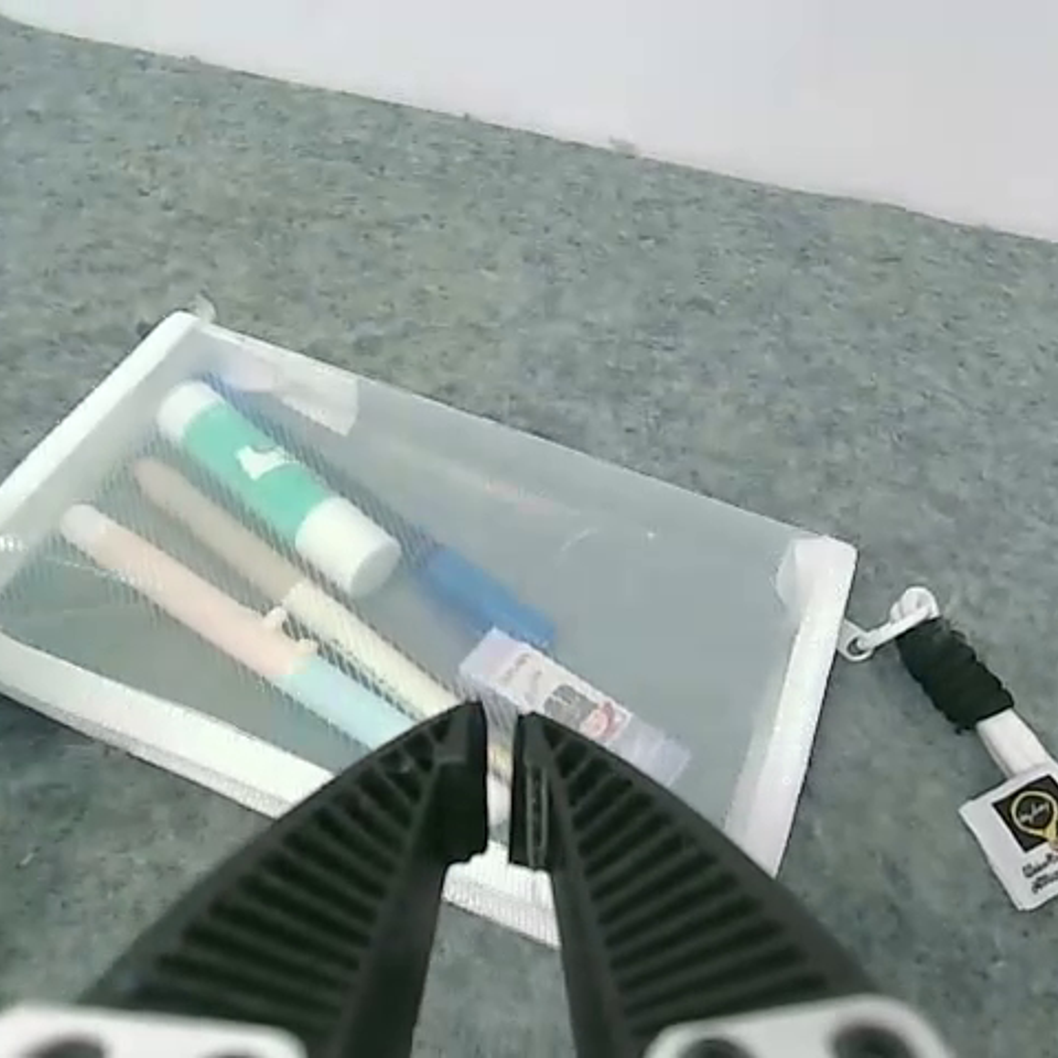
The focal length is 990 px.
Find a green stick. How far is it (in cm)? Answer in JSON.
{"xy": [276, 483], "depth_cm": 29.0}
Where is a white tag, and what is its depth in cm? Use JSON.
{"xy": [1039, 821], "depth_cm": 25.4}
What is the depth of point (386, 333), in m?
0.333
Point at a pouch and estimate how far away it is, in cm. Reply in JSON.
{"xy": [609, 569], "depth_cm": 29.0}
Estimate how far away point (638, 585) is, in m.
0.288
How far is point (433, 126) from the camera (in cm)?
40.5
